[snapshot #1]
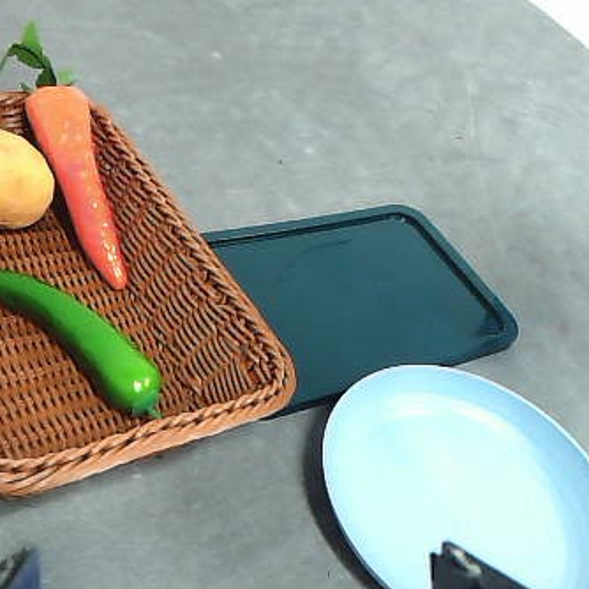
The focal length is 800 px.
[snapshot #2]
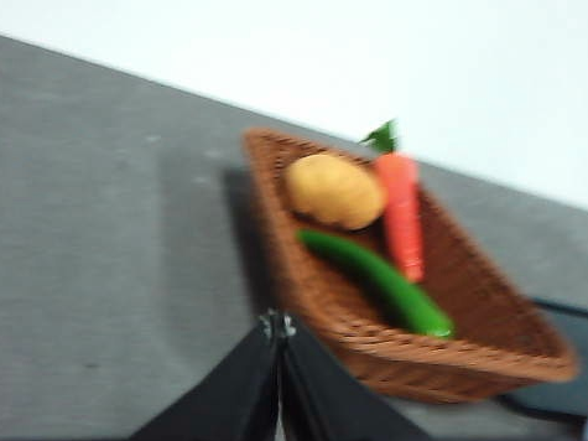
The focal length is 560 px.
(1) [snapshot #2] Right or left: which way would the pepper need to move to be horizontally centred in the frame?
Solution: left
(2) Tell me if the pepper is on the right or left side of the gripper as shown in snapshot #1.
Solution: left
